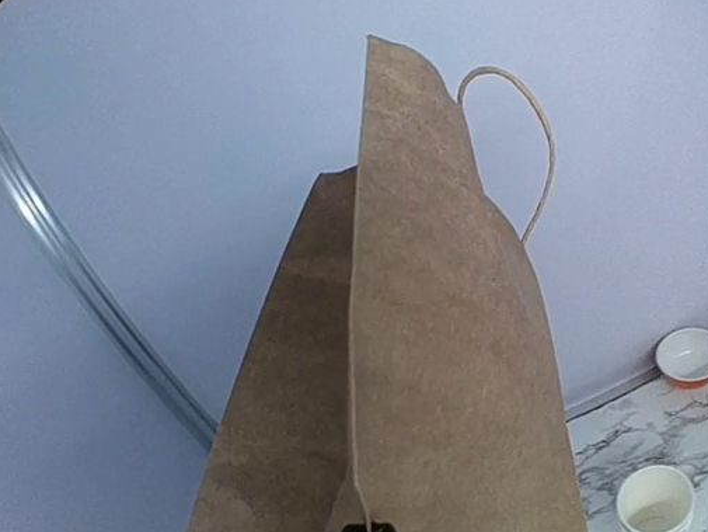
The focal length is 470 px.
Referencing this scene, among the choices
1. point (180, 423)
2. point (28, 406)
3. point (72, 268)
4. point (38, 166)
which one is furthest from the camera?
point (180, 423)

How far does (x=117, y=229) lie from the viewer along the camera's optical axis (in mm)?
578

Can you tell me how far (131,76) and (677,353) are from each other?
2.914 feet

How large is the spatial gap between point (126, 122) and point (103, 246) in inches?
6.85

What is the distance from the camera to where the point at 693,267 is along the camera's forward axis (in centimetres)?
61.6

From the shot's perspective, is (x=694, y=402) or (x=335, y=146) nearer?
(x=335, y=146)

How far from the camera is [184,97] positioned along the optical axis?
0.51 m

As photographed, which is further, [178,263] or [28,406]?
[178,263]

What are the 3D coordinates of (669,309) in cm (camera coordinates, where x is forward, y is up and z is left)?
(64.8, -6.3, -51.0)

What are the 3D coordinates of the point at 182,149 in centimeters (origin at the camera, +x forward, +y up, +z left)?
(54.0, 14.3, 20.7)

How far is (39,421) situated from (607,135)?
0.77m

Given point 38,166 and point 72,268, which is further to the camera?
point 72,268

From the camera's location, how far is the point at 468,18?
18.98 inches

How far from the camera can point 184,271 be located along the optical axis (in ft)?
1.99

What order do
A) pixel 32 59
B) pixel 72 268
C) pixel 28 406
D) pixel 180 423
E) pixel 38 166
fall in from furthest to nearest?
1. pixel 180 423
2. pixel 72 268
3. pixel 38 166
4. pixel 32 59
5. pixel 28 406

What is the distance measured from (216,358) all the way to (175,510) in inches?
9.04

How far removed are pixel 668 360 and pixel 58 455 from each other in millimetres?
871

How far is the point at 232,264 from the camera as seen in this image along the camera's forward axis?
23.80 inches

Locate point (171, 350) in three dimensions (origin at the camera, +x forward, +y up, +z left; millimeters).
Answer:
(657, -121, 270)

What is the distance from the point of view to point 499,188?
0.57 meters

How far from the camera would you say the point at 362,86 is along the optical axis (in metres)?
0.52

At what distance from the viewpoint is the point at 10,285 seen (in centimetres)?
48.0

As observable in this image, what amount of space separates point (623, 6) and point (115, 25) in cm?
61.6
